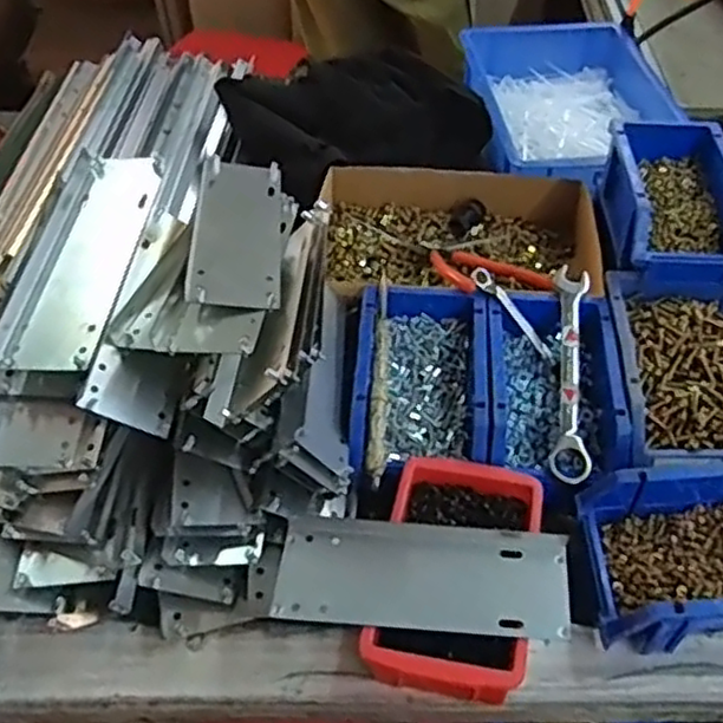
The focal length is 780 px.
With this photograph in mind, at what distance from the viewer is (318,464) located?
0.541 meters

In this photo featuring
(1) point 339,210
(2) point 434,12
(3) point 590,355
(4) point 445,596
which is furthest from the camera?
(2) point 434,12

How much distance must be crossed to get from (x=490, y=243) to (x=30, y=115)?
560 millimetres

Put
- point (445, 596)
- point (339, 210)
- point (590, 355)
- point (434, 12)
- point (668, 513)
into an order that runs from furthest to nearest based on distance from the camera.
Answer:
point (434, 12) → point (339, 210) → point (590, 355) → point (668, 513) → point (445, 596)

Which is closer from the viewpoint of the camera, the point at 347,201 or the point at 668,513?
the point at 668,513

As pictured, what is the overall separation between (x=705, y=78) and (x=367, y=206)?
23.50 inches

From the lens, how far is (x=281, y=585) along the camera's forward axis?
1.620ft

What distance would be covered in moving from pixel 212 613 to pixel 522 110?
2.090 ft

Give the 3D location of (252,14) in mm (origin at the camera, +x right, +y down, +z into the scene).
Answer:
(-246, -786, 1749)

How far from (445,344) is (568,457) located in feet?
0.448

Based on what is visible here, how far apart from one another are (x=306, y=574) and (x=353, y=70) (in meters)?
0.569

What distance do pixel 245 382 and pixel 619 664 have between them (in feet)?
1.010

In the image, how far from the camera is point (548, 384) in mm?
611

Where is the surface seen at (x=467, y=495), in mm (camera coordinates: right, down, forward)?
(76, 94, 549)

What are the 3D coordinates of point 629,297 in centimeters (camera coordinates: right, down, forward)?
(22.8, -5.5, 64.2)

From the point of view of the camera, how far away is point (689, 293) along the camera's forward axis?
2.073 feet

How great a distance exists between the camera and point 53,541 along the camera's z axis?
52.1 cm

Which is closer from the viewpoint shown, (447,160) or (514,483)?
(514,483)

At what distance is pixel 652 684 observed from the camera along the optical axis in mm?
495

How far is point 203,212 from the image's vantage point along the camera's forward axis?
589 millimetres

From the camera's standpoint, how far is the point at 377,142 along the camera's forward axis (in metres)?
0.845

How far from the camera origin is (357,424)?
1.838ft

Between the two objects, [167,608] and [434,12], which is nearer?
[167,608]
